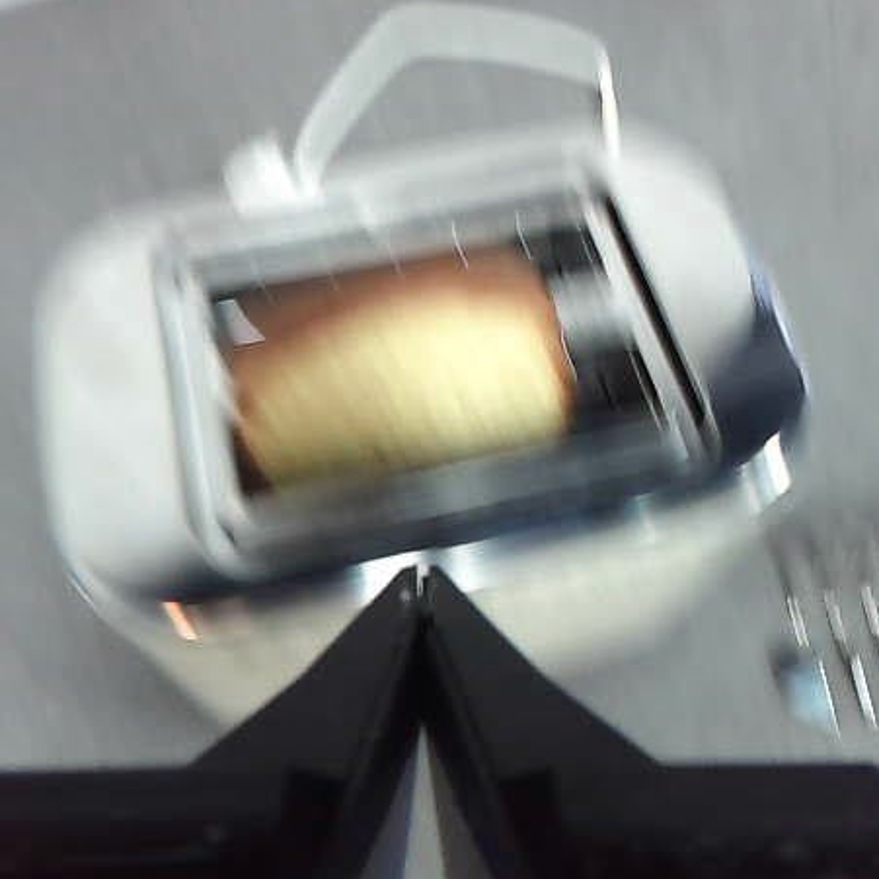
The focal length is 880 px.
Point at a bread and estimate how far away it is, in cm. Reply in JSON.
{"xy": [420, 361], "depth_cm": 29.3}
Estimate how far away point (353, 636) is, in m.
0.106
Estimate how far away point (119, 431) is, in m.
0.278
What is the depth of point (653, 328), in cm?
30.2
